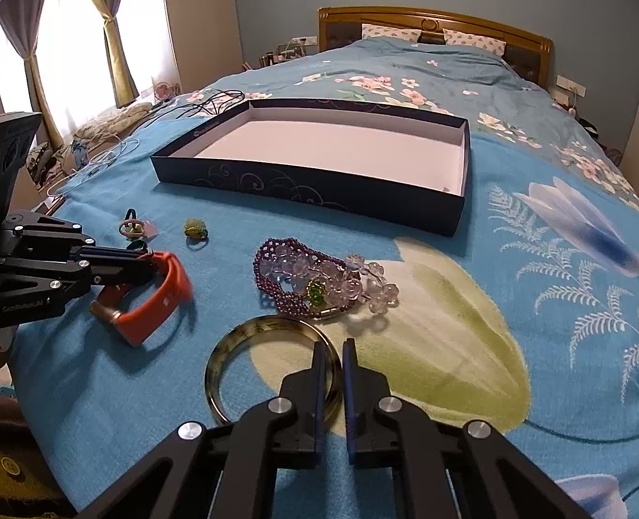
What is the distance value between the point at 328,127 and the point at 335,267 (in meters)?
0.237

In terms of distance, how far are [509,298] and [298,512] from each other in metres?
0.153

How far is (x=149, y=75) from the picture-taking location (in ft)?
6.377

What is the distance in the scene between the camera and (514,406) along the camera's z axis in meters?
0.095

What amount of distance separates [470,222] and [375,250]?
8.0 cm

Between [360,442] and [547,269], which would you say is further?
[547,269]

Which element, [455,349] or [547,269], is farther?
[547,269]

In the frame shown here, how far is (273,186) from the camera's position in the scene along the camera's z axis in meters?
0.215

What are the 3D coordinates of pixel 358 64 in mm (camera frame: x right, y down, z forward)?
(141, -761, 924)

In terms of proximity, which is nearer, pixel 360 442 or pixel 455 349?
pixel 360 442

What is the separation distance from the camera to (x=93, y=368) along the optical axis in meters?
0.126

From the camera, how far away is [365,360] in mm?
124

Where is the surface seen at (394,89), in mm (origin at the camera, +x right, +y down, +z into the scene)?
(210, -496, 710)

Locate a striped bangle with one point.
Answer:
(235, 354)

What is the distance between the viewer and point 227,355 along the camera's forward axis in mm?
132

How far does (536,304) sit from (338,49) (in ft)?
6.536

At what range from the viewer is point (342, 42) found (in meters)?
1.823

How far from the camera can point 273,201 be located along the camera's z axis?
22.1 centimetres

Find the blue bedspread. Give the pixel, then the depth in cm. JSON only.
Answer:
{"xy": [517, 283], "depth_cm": 14.6}
